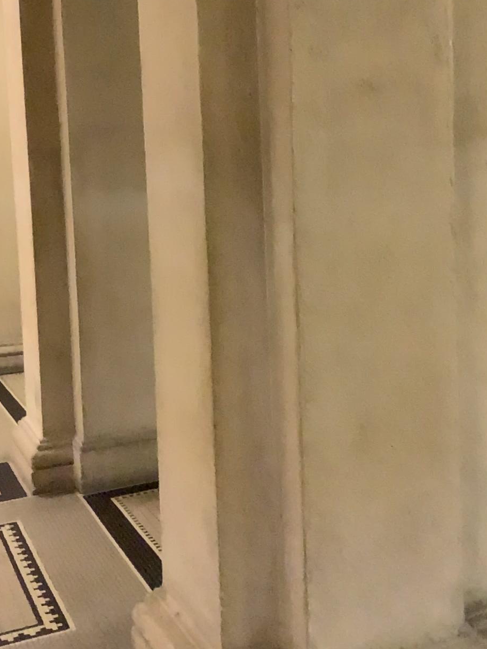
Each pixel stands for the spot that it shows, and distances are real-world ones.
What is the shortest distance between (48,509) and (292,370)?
8.52 ft

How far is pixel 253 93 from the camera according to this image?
2.34 m

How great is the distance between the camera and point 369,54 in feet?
7.39

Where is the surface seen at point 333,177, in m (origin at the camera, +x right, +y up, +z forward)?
(0.24, 0.39, 2.26)

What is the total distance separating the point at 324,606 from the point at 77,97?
3127mm

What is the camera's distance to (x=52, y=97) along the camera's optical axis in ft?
14.8

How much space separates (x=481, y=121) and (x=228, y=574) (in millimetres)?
1540

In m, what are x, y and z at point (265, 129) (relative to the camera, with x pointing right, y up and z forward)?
(0.06, 0.53, 2.30)

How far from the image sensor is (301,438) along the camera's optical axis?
2.32 m

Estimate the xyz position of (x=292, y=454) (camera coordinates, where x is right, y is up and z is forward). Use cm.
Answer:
(13, -35, 233)

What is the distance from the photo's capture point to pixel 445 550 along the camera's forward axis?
258cm

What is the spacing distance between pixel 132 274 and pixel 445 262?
2.64 meters

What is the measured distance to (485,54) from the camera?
8.25ft

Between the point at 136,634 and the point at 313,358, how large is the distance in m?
1.16

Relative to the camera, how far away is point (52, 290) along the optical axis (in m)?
4.75

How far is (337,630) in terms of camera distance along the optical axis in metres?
2.46

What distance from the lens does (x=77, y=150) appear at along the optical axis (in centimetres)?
460

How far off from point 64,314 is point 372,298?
2774 millimetres
